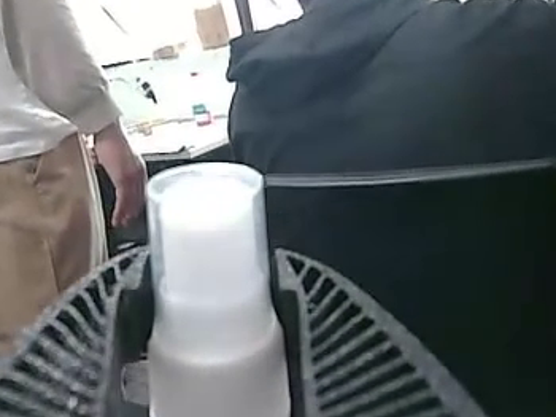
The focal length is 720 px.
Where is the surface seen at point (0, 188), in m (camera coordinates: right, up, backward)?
(-0.376, 0.027, -0.968)

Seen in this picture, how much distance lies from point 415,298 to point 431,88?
0.665 feet

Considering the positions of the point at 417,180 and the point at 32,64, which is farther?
the point at 32,64

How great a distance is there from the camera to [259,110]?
83.6 centimetres

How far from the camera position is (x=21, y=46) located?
35.66 inches

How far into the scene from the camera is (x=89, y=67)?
948mm

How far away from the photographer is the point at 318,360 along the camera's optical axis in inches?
4.16

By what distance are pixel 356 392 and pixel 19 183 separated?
3.106 feet

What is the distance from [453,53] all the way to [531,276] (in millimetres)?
221

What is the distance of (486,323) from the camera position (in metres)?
0.649

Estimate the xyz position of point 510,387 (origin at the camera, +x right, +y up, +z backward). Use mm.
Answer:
(206, -157, -665)

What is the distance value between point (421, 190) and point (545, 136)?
0.147 m

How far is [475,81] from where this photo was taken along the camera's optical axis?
2.229ft

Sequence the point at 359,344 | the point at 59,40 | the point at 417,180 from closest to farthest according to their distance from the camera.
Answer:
1. the point at 359,344
2. the point at 417,180
3. the point at 59,40

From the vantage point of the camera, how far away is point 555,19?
665mm

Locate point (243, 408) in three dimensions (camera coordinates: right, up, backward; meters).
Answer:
(-0.006, -0.034, -0.128)

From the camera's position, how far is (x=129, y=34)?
2821 millimetres

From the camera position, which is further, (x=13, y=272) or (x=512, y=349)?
(x=13, y=272)

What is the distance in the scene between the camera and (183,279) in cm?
12.2

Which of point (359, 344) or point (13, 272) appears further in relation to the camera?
point (13, 272)

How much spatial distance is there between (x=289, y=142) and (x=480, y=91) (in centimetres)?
22.1

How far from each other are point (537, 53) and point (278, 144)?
0.292 metres

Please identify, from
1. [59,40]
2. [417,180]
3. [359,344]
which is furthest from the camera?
[59,40]
